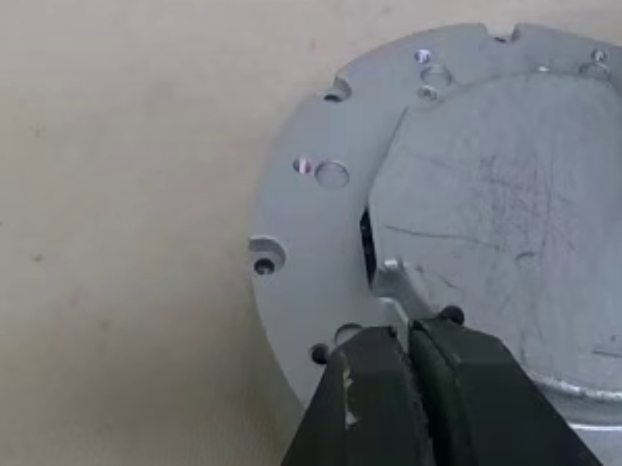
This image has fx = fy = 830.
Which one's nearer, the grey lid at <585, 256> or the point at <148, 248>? the grey lid at <585, 256>
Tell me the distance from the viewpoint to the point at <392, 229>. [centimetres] 11.0 centimetres
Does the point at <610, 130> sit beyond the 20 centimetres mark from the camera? no
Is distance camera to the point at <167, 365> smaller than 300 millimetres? yes
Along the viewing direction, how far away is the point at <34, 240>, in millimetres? 135 millimetres
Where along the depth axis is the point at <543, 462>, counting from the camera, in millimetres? 68 millimetres
